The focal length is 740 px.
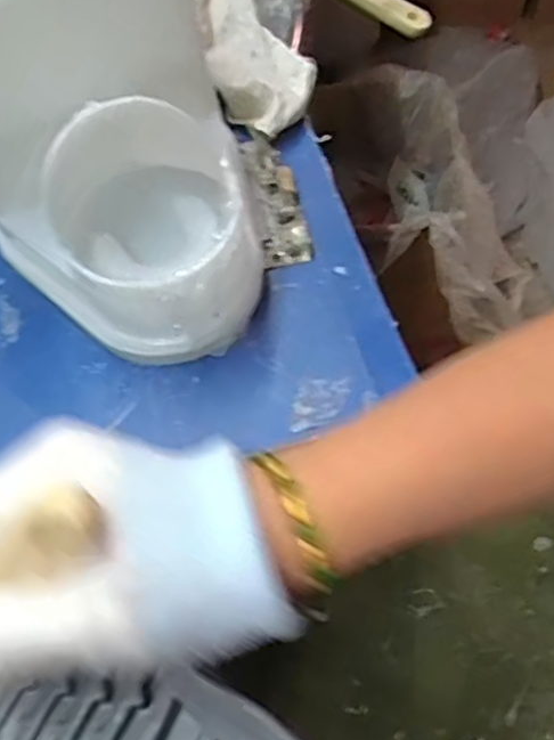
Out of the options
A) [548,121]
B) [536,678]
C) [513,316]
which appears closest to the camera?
[536,678]

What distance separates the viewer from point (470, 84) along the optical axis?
1.235 m

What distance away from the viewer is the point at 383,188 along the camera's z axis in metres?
1.013

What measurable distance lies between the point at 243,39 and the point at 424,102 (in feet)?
1.833

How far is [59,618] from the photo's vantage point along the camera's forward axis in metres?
0.210

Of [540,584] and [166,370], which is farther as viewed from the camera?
[540,584]

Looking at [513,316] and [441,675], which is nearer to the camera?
[441,675]

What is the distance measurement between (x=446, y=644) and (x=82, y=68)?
33.2cm

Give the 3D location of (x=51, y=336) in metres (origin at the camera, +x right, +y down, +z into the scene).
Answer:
(-0.120, -0.018, 0.391)

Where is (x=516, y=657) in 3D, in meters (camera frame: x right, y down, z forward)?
(0.123, 0.148, 0.401)

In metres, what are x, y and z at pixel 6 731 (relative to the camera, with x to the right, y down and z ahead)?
(-0.102, 0.135, 0.282)

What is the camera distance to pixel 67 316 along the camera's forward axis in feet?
1.274

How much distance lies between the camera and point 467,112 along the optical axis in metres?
1.261

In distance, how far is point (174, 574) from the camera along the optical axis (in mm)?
214

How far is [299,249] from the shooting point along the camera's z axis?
409 millimetres

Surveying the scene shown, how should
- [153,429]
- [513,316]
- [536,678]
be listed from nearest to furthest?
[153,429]
[536,678]
[513,316]

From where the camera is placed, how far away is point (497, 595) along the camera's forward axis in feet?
1.374

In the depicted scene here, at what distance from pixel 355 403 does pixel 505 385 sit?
0.108 meters

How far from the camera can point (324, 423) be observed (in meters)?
0.355

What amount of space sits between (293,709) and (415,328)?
0.676 m

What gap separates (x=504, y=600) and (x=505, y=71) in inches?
42.65

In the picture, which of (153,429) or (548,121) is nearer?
(153,429)

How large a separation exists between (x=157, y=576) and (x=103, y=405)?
0.168 meters
